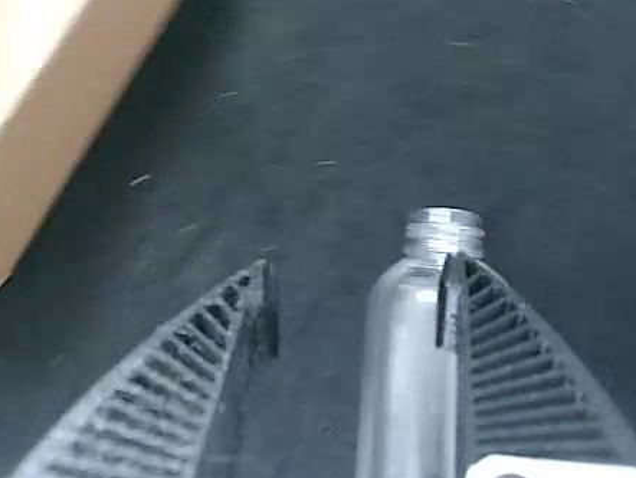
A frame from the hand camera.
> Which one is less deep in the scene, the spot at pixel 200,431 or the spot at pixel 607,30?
the spot at pixel 200,431
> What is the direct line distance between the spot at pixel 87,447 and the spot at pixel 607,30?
0.239 metres
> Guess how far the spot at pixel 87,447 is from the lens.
0.090 metres
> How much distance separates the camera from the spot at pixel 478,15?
0.253 metres
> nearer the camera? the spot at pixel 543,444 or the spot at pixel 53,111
the spot at pixel 543,444
